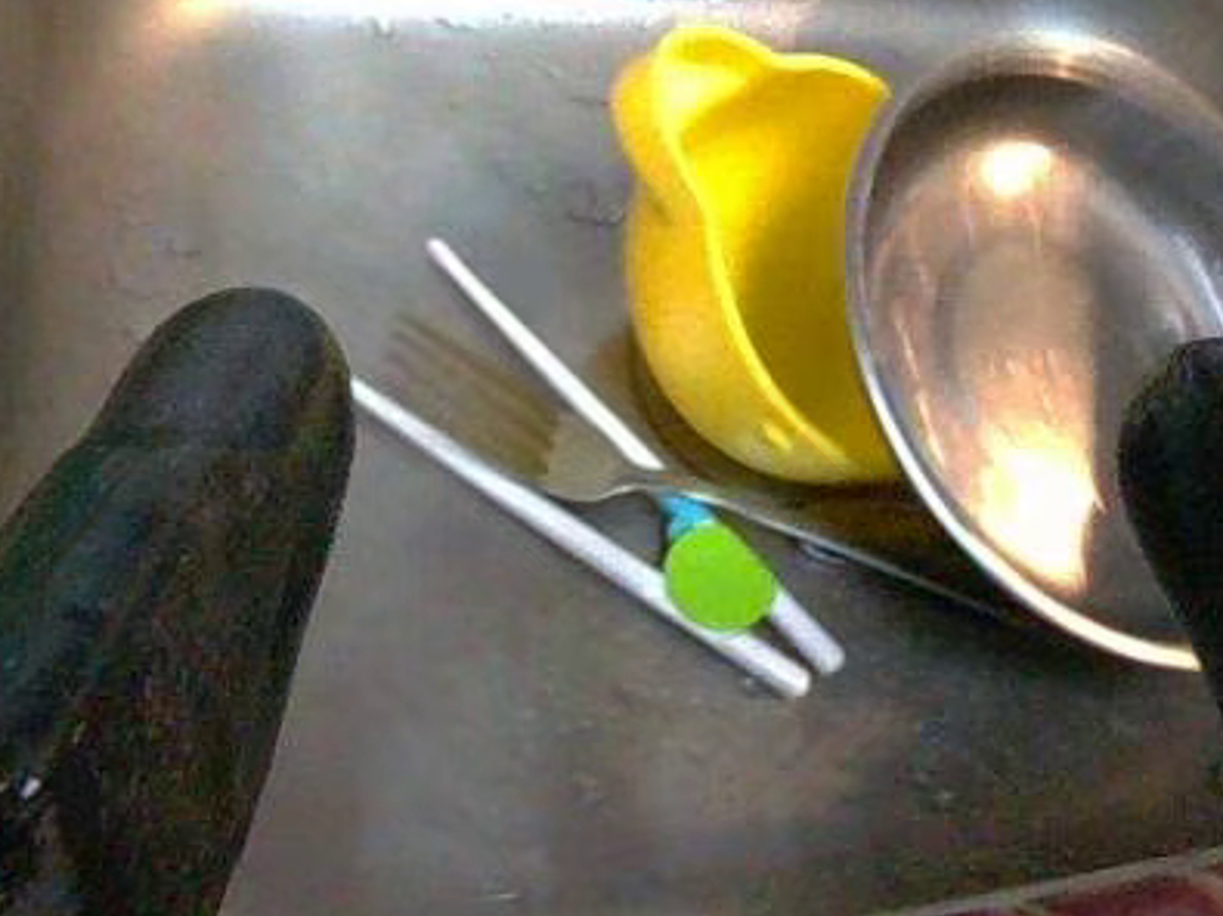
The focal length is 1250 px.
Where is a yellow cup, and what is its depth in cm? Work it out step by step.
Position in the image: (726, 261)
Opposite edges: (747, 37), (758, 473)
Apparent size = sqrt((758 - 747)**2 + (473 - 37)**2) = 436 px
Physical size ~ 10.2 cm
Depth = focal length * physical size / apparent size = 1250 * 10.2 / 436 = 29.2 cm
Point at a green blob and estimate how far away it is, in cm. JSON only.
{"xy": [719, 580], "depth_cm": 28.2}
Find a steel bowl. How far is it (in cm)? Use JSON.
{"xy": [1063, 354], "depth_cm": 29.2}
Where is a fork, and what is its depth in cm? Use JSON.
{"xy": [509, 422], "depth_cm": 29.4}
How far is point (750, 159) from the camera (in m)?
0.31
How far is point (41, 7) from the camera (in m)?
0.27
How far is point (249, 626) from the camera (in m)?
0.08
